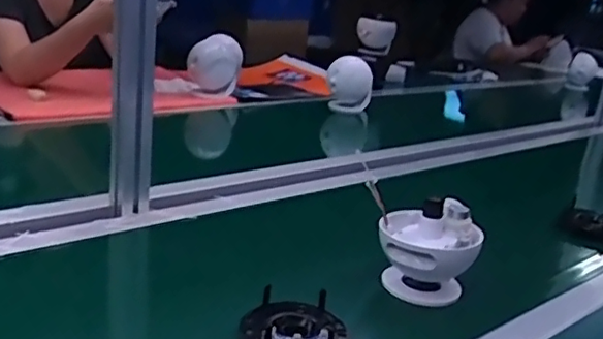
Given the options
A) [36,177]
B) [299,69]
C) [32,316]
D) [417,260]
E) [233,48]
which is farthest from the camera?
[299,69]

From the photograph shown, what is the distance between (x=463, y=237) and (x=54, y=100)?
96.3cm

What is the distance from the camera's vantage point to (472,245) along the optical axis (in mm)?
716

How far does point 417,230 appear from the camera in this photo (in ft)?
2.422

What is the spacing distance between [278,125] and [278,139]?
0.158 feet

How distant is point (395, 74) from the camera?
2082mm

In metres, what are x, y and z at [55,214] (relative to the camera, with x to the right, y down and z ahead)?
(-0.318, 0.058, 0.826)

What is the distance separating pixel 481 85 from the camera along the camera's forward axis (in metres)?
2.397

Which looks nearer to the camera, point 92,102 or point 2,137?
point 92,102

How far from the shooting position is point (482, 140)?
1.595m

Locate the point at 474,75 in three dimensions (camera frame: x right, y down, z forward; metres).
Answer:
(0.616, -0.333, 2.277)

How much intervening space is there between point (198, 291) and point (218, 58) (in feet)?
2.358

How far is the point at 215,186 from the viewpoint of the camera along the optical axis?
98.4 centimetres

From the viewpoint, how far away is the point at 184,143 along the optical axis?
63.19 inches

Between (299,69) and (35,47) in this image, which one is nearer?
(35,47)

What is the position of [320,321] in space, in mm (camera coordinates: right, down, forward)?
(19, 150, 631)

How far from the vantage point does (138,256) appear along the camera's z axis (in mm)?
910

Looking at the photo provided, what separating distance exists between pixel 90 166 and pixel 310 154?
0.565 metres

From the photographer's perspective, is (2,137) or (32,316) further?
(2,137)

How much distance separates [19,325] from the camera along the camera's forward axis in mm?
916

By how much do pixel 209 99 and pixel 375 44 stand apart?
2.131ft

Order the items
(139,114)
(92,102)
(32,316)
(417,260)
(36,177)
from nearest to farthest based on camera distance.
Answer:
1. (417,260)
2. (139,114)
3. (32,316)
4. (92,102)
5. (36,177)

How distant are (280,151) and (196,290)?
30.37 inches
